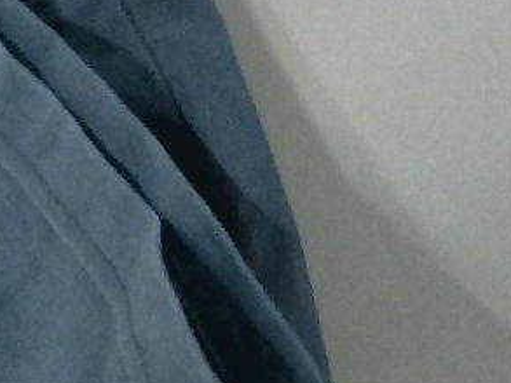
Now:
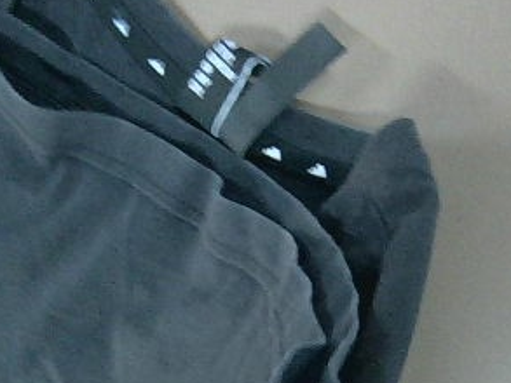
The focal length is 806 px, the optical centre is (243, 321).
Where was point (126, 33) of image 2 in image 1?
out of view
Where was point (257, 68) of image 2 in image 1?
out of view
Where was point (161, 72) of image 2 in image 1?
out of view
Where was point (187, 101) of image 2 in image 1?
out of view
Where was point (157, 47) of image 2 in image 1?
out of view
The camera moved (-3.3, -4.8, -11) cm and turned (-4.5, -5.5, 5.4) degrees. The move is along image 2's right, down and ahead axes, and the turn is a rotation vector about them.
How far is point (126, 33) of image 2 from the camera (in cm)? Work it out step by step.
In image 1: out of view, so can't triangulate
Estimated depth ≈ 29.8 cm
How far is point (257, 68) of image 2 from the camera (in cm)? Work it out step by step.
In image 1: out of view, so can't triangulate
Estimated depth ≈ 28.6 cm
